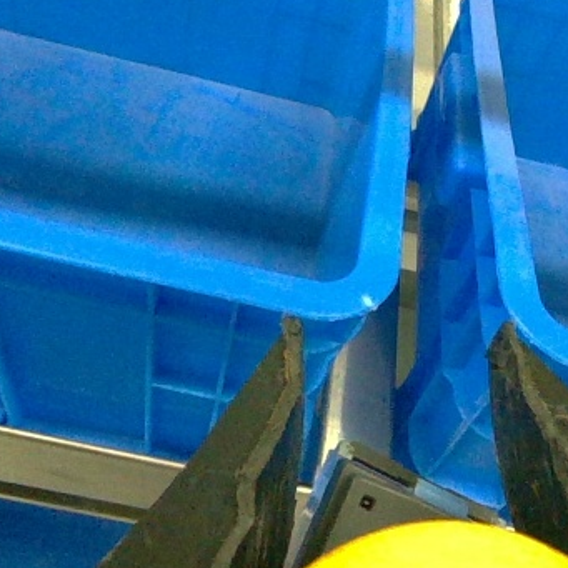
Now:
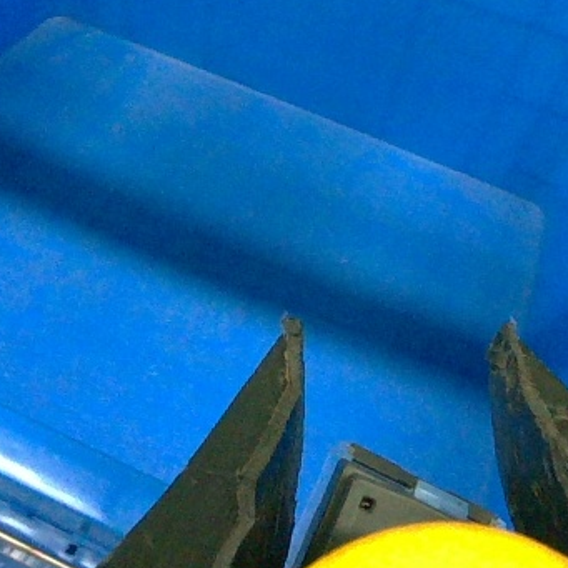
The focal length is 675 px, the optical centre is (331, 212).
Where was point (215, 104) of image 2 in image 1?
[29, 59]
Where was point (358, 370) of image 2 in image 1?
[186, 249]
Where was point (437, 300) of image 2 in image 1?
[249, 190]
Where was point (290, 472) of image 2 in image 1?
on the gripper
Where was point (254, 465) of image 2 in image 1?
on the gripper
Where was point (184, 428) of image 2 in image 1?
hidden
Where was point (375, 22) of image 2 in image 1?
out of view
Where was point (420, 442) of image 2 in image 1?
hidden
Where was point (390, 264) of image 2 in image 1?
[205, 167]
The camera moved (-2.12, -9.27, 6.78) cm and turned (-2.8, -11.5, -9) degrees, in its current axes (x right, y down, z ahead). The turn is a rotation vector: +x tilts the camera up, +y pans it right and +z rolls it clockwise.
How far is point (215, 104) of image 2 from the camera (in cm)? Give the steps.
Same point in image 1: (29, 59)
Lens distortion: small
Without the rotation = (29, 59) rotated by (2.8, 11.5, 9) degrees = (205, 1)
Disparity in y = 1 - 104 = -103 px
Pixels from centre = 1 - 212 = -211 px
Depth = (focal length · move down - pixels from centre · move ahead) / disparity = (675 · (-9.27) - (-211) · 6.78) / (-103) = (-6257.25 - (-1430.58)) / (-103) = -4826.67 / (-103) = 46.9 cm
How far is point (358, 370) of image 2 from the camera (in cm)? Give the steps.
Same point in image 1: (186, 249)
Lens distortion: small
Without the rotation = (186, 249) rotated by (2.8, 11.5, 9) degrees = (322, 203)
Disparity in y = 203 - 370 = -167 px
Pixels from centre = 203 - 212 = -9 px
Depth = (focal length · move down - pixels from centre · move ahead) / disparity = (675 · (-9.27) - (-9) · 6.78) / (-167) = (-6257.25 - (-61.02)) / (-167) = -6196.23 / (-167) = 37.1 cm
